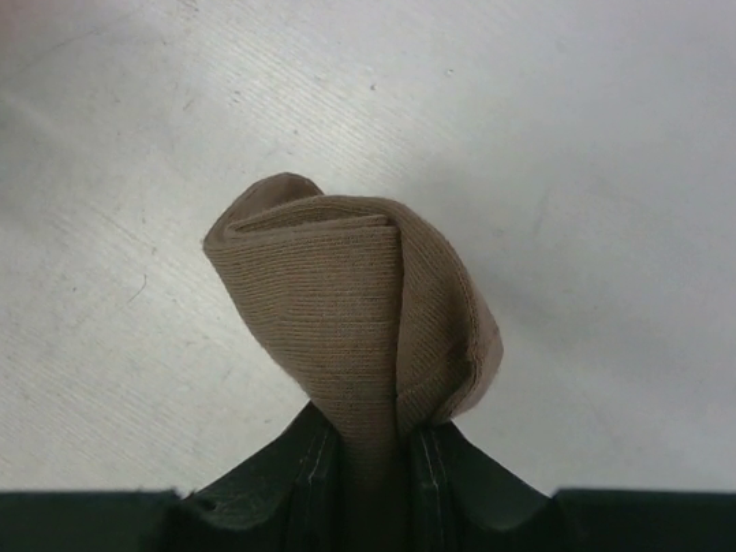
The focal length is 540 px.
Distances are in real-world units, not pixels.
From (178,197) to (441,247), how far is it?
0.222 m

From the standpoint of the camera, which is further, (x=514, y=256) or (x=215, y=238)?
(x=514, y=256)

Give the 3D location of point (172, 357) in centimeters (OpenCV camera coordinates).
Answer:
(-11.4, 4.8, 31.4)

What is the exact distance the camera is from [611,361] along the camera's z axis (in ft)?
0.967

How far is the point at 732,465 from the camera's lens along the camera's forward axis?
0.990 ft

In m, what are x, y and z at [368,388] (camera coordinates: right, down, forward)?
(0.000, 0.023, 0.111)

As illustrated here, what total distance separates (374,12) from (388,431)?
0.226 meters

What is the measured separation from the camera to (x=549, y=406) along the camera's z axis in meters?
0.303

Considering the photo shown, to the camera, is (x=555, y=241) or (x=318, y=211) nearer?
(x=318, y=211)

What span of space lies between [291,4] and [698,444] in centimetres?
32.7

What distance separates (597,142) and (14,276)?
33.0 cm

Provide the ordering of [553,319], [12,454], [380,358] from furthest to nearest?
[12,454]
[553,319]
[380,358]

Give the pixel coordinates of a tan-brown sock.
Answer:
(354,295)

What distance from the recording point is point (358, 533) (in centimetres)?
10.5

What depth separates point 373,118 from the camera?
10.93 inches

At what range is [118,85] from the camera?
28.3 centimetres

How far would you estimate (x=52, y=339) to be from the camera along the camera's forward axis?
0.317 m

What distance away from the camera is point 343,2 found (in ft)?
0.877
